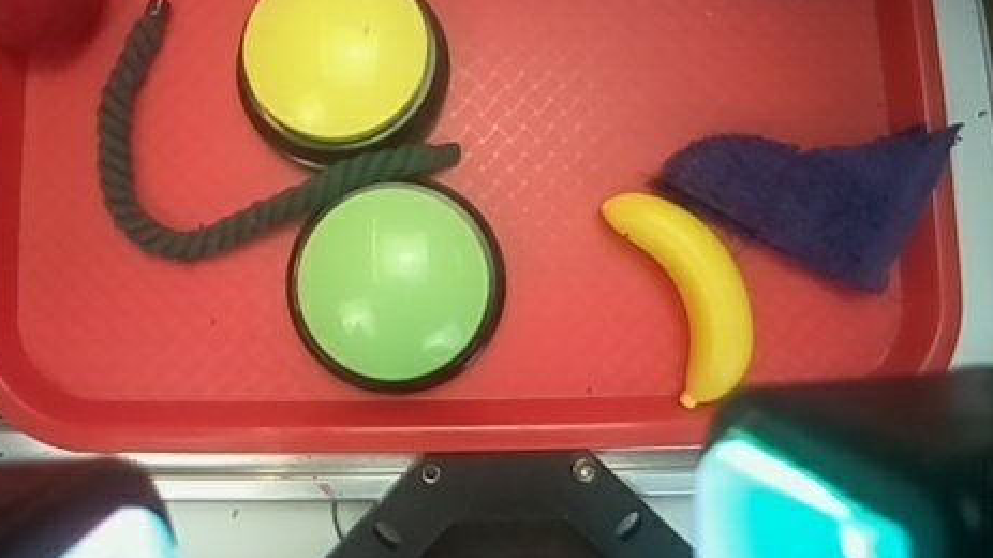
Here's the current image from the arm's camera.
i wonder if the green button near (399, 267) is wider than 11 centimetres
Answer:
No
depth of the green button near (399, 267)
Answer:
256 millimetres
